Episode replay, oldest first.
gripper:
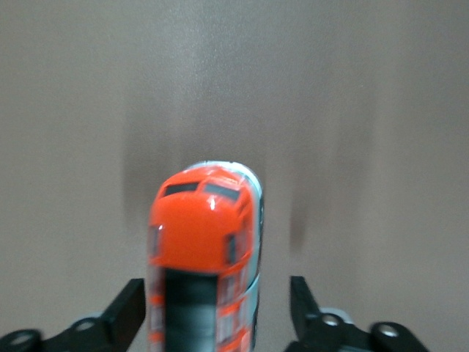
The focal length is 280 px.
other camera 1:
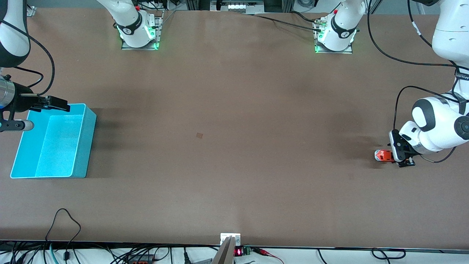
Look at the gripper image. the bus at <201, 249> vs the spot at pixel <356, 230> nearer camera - The bus at <201, 249>.
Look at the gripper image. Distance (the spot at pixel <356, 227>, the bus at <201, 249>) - 0.10 m.
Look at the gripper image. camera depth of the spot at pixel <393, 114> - 0.16 m.
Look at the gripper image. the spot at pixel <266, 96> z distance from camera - 0.16 m.
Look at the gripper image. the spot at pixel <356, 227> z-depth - 0.17 m.
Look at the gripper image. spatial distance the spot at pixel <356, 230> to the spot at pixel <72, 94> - 0.19 m.
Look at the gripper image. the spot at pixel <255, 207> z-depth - 0.14 m.
